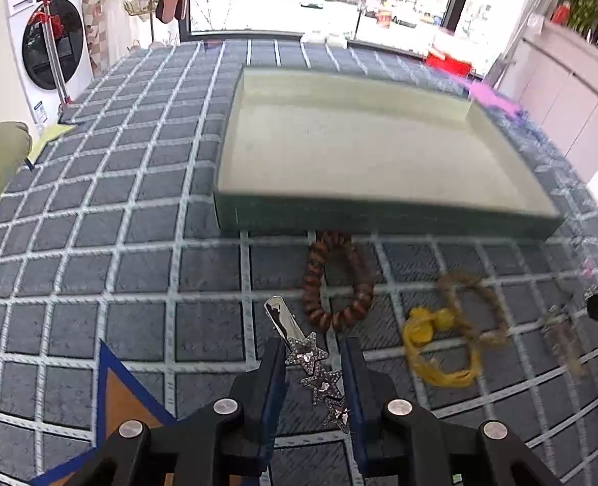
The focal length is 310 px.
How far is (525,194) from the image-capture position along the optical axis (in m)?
0.258

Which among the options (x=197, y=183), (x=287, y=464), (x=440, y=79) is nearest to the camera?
(x=287, y=464)

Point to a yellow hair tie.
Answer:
(438,351)

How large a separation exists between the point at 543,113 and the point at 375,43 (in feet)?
3.834

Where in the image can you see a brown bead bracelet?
(336,280)

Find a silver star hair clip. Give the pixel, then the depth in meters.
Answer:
(310, 359), 0.122 meters

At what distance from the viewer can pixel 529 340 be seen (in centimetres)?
16.6

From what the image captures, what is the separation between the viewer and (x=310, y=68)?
1.003 feet

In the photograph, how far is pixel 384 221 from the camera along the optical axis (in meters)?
0.196

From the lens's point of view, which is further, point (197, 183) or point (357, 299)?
point (197, 183)

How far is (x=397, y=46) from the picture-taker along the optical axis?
5.860ft

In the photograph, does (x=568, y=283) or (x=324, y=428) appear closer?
(x=324, y=428)

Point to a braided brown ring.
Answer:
(473, 306)

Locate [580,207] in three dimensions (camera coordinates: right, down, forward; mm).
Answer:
(362, -56, 283)

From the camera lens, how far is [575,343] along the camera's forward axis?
166 millimetres

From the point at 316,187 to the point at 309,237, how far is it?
0.155 ft

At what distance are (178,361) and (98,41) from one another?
1989 mm

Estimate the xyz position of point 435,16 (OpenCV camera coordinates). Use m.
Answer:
(0.889, -1.565, 1.572)

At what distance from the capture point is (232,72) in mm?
362

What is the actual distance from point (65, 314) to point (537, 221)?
1.139 ft

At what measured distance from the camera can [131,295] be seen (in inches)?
6.36
